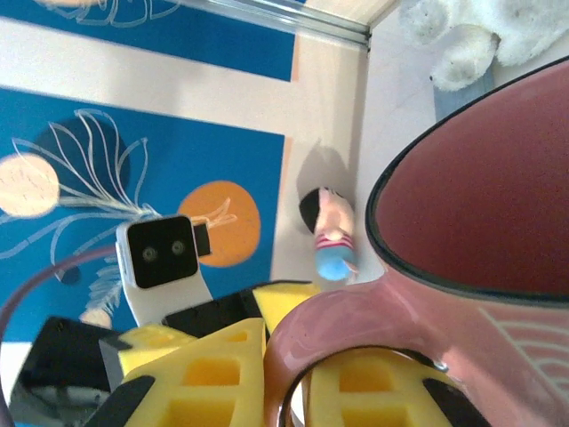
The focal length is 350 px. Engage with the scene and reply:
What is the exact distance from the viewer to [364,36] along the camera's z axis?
72.6 centimetres

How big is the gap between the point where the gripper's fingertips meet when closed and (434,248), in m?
0.05

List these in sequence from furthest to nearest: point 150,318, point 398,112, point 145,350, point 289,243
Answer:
point 289,243
point 398,112
point 150,318
point 145,350

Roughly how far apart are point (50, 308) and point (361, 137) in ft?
2.05

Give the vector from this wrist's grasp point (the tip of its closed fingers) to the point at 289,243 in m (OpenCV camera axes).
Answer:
(0.012, 0.026, 0.607)

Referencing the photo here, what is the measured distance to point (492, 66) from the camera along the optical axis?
379mm

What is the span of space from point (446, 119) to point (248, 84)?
621 millimetres

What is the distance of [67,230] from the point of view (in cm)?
58.6

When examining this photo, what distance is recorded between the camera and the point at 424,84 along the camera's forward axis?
1.644 feet

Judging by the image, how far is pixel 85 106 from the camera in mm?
591

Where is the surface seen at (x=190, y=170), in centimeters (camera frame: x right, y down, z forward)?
(-16.9, -7.9, 64.3)

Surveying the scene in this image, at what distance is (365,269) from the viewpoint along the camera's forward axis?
596 millimetres

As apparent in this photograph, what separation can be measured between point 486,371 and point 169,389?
2.26 inches

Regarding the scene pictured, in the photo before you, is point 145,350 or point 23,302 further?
point 23,302

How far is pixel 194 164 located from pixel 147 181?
8.8 cm

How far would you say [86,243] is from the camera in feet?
1.95

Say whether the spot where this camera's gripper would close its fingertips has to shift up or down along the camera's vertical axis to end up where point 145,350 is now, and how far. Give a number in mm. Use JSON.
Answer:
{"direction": "down", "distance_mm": 21}

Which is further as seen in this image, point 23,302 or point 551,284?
point 23,302

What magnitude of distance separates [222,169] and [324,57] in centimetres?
31.9

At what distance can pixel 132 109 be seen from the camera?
2.011 feet

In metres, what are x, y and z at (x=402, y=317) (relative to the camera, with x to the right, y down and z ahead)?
(0.024, 0.020, 0.069)

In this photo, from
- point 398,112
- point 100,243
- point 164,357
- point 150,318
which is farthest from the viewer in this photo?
point 100,243

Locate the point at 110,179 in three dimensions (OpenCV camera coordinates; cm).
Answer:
(-29.9, -6.0, 60.5)

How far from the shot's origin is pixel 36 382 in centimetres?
22.3

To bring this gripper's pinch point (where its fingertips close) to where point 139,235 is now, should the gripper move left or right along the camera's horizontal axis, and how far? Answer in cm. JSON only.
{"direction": "left", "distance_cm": 8.7}

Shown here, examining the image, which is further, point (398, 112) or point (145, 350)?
point (398, 112)

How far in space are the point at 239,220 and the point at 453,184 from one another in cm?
57.8
